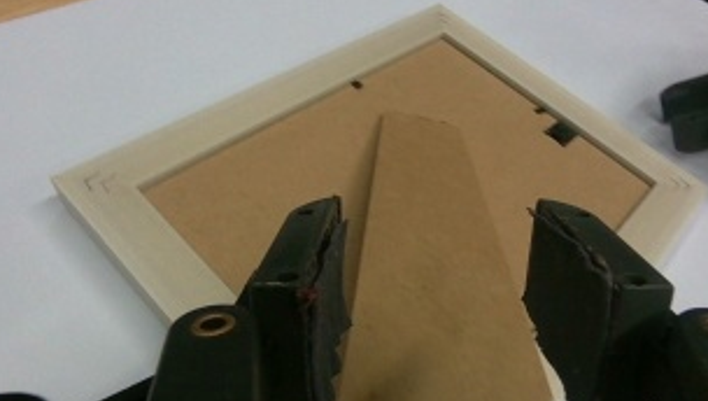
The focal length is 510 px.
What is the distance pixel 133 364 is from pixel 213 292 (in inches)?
1.50

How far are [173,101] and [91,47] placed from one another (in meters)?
0.062

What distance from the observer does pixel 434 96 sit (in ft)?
0.940

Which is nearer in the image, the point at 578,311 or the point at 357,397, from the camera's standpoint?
the point at 578,311

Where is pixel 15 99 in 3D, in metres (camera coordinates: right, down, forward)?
(-0.166, -0.049, 0.263)

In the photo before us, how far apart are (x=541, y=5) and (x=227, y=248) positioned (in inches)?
12.82

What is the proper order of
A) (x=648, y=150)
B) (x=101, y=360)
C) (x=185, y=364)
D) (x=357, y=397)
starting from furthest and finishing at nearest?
(x=648, y=150) → (x=101, y=360) → (x=357, y=397) → (x=185, y=364)

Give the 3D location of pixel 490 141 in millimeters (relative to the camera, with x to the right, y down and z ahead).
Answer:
(74, -32, 269)

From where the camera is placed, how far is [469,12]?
1.231 feet

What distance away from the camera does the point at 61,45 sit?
0.291 metres

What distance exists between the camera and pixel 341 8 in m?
0.354

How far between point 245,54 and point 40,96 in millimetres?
108

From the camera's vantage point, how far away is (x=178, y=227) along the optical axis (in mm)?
213

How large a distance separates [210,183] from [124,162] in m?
0.037

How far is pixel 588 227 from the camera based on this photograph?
0.289 feet

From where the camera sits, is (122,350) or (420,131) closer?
(122,350)

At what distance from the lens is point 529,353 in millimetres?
149

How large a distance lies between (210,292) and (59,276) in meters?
0.064

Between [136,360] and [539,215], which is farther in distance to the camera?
[136,360]

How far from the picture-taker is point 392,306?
161 millimetres

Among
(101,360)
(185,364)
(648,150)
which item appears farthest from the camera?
(648,150)

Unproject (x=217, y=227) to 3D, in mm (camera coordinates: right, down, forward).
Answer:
(-56, 11, 215)

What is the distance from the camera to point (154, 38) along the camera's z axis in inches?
12.06
